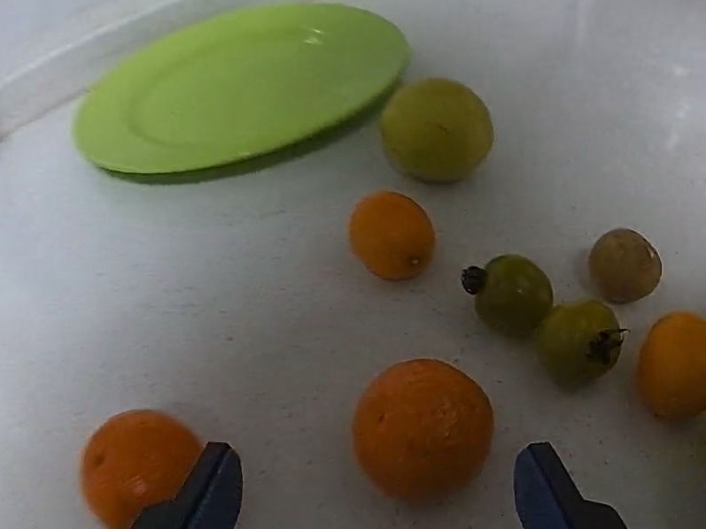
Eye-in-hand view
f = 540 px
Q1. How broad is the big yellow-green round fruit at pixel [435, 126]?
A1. 49 millimetres

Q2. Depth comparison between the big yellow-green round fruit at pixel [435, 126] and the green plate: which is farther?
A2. The green plate

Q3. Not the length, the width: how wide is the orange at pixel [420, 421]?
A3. 38 millimetres

